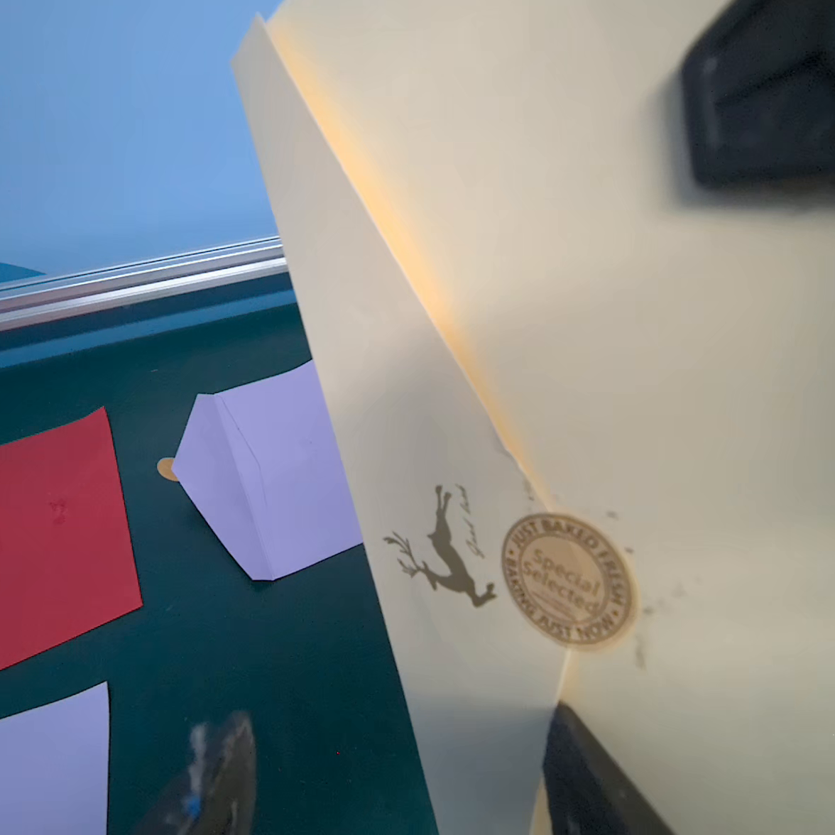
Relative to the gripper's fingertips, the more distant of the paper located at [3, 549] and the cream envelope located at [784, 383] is the paper.
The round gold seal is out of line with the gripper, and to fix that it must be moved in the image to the left.
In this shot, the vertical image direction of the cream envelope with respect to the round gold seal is up.
